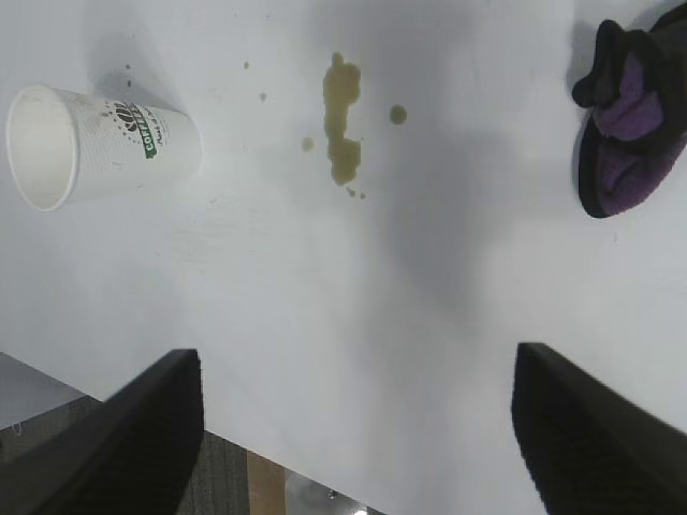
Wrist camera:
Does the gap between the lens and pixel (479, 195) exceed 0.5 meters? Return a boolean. False
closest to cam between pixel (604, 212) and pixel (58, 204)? Pixel (604, 212), I think.
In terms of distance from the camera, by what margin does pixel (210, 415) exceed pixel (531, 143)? About 0.18 meters further away.
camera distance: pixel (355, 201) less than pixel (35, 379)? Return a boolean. True
